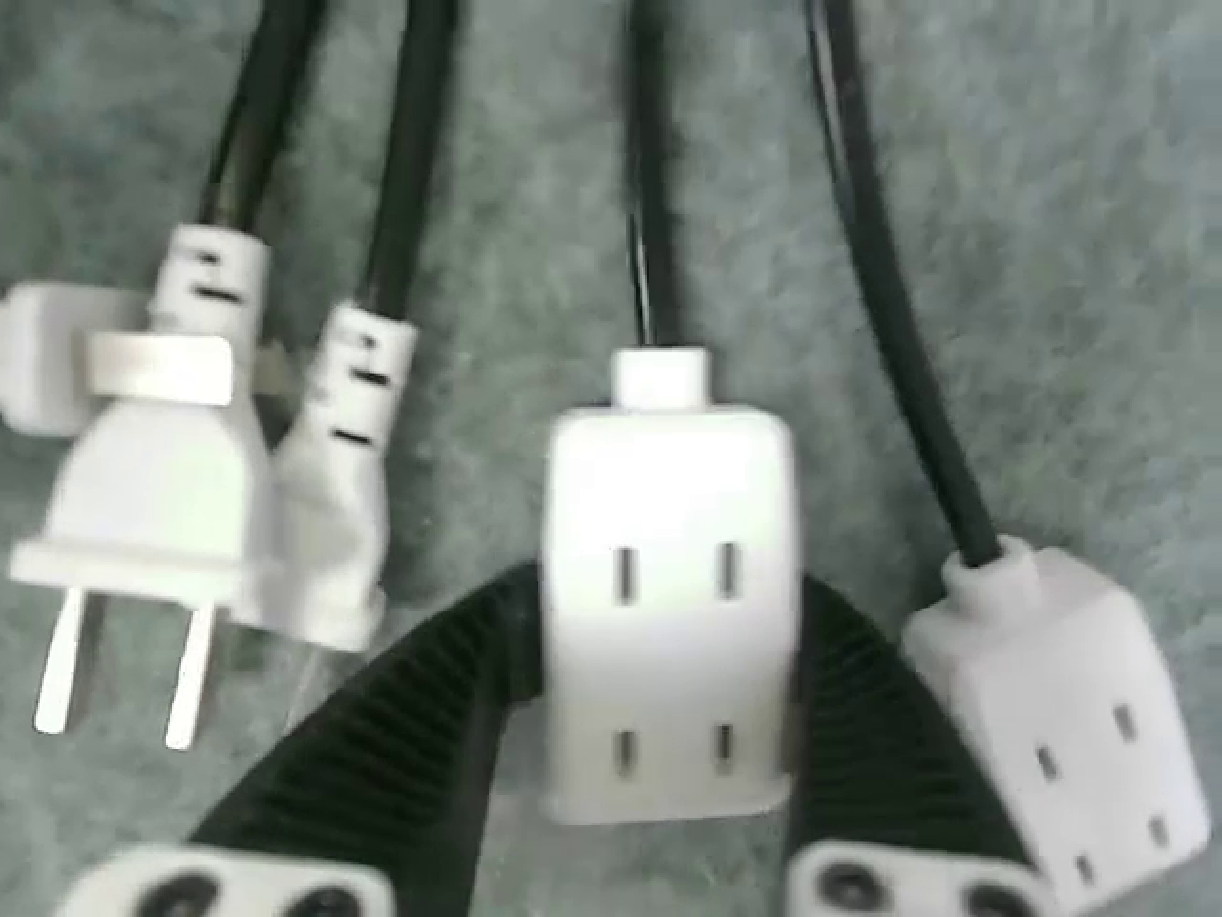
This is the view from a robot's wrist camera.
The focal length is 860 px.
Query: Not the length, the width: how wide is the outlet socket near x=669, y=497 (inches)?
Result: 1.2
Query: The outlet socket near x=669, y=497, length end to end (inches)?
Result: 2.3
